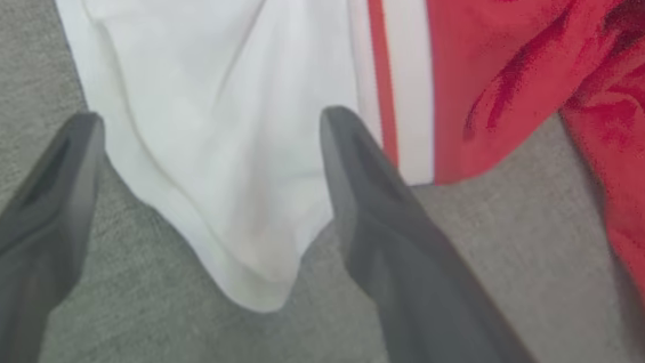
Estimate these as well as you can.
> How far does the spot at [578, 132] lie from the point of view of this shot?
~19.6 cm.
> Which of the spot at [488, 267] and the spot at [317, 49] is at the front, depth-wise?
The spot at [317, 49].
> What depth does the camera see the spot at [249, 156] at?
~14.1 cm.
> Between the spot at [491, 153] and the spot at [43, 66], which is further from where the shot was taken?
The spot at [491, 153].
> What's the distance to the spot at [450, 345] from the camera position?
~6.9 cm.
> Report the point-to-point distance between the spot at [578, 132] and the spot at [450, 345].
~14.9 cm.
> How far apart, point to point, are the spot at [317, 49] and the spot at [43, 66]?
~7.1 cm.
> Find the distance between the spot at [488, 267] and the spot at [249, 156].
~7.9 cm.
